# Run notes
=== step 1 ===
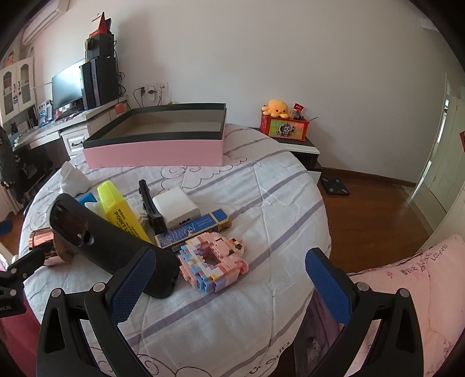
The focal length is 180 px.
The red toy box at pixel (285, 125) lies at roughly 1.141 m from the camera.
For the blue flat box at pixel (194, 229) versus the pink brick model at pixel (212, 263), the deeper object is the blue flat box.
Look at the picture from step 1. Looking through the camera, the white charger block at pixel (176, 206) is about 0.187 m away.
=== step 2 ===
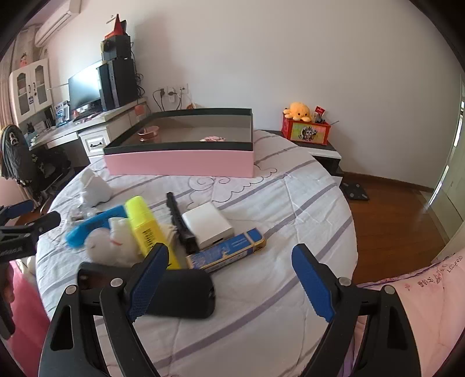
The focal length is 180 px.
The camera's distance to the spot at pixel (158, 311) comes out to 0.120 m.
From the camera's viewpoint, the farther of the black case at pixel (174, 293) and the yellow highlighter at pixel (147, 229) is the yellow highlighter.
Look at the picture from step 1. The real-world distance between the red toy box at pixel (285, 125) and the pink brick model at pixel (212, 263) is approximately 1.223 m.
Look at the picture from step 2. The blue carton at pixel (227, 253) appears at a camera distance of 0.164 m.
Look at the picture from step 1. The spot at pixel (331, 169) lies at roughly 1.602 m from the camera.
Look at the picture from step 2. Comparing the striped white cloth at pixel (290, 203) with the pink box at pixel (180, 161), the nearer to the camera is the striped white cloth.
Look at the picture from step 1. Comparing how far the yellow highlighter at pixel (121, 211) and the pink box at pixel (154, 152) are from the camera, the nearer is the yellow highlighter.
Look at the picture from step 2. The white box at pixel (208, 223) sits 0.184 m from the camera.
